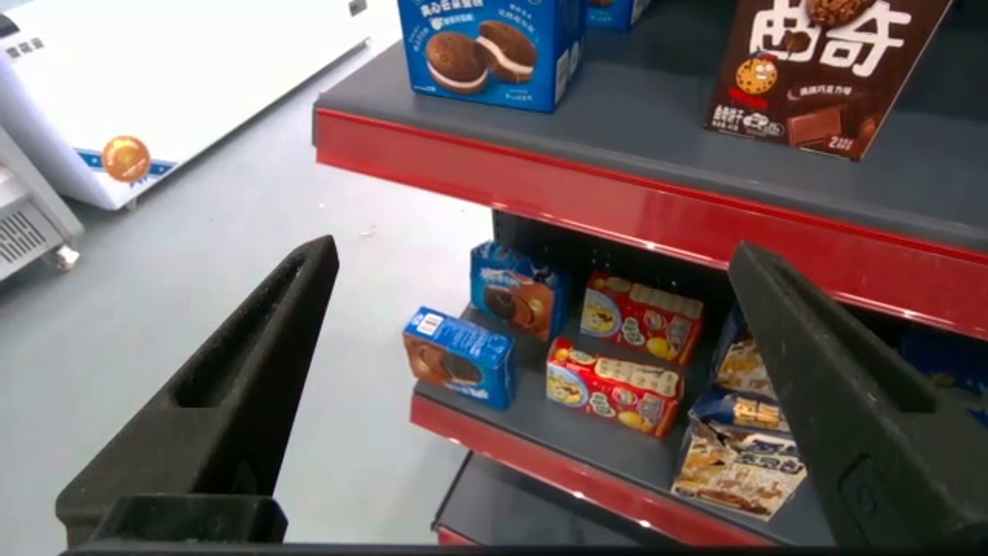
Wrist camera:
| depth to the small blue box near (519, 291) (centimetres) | 66.4 |
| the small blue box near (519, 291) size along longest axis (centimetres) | 14.1 |
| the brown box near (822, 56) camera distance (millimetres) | 262 |
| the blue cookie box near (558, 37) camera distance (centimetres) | 30.7 |
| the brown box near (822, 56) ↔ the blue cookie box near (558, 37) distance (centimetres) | 14.4 |
